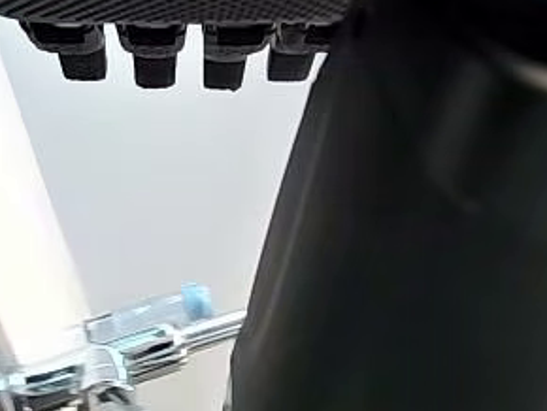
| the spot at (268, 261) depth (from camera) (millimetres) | 69 |
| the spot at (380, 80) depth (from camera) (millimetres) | 53 |
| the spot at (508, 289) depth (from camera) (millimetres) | 53 |
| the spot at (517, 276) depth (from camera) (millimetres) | 53 |
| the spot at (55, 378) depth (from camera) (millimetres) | 387 |
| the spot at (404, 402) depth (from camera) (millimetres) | 58 |
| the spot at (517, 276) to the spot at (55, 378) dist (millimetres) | 395 |
